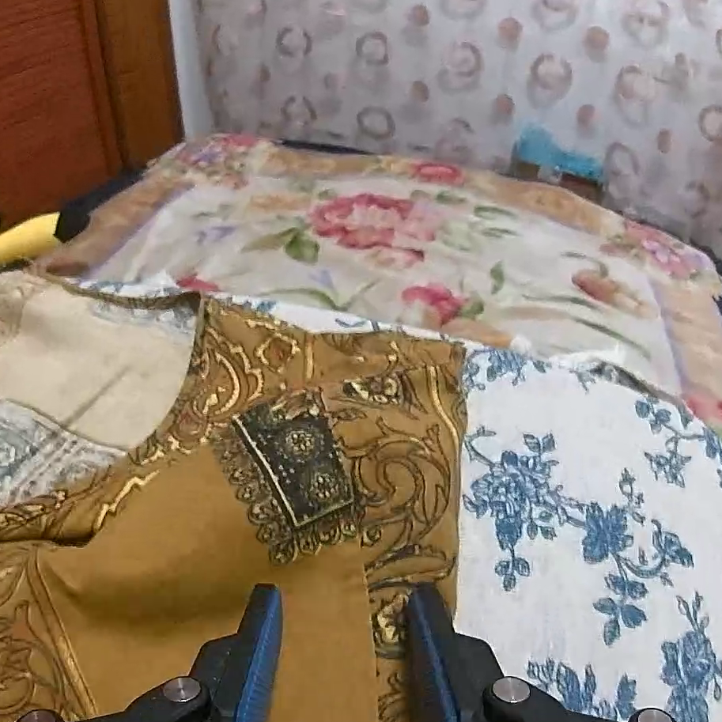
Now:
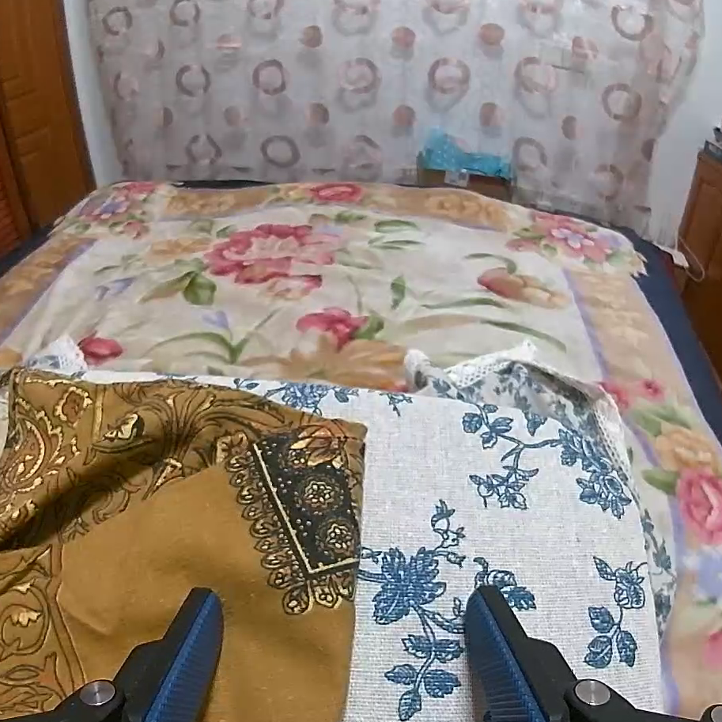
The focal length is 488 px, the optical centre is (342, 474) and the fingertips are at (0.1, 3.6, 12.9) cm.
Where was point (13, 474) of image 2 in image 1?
[203, 404]
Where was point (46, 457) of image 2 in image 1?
[243, 394]
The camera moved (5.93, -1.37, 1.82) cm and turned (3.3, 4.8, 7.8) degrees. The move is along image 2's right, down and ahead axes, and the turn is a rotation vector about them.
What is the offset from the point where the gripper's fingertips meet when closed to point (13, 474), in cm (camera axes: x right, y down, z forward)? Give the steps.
In image 1: (203, 404)
Lens distortion: too large to triangulate
Depth by eye ≈ 14.7 cm
Right of the camera ≈ -11.9 cm
Down from the camera ≈ 0.0 cm
From the fingertips = (right, down, depth) - fingertips = (-11.9, 0.0, 14.7) - (0.1, 3.6, 12.9) = (-12.0, -3.6, 1.8) cm
Between the fingers? no
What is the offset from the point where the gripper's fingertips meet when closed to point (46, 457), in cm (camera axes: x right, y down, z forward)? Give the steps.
In image 1: (243, 394)
Lens distortion: too large to triangulate
Depth by eye ≈ 14.9 cm
Right of the camera ≈ -10.4 cm
Down from the camera ≈ -0.6 cm
From the fingertips = (right, down, depth) - fingertips = (-10.4, -0.6, 14.9) - (0.1, 3.6, 12.9) = (-10.5, -4.2, 2.0) cm
Between the fingers? no
